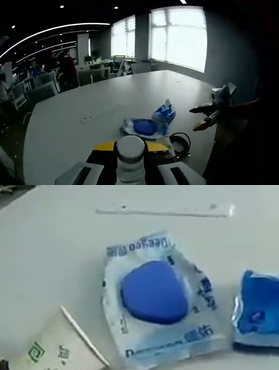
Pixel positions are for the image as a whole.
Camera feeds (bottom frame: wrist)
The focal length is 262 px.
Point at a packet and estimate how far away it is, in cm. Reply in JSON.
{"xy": [164, 342], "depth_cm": 25.7}
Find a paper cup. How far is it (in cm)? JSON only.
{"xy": [53, 360], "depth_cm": 20.6}
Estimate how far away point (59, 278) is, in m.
0.409
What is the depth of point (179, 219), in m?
0.510
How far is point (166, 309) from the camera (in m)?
0.297
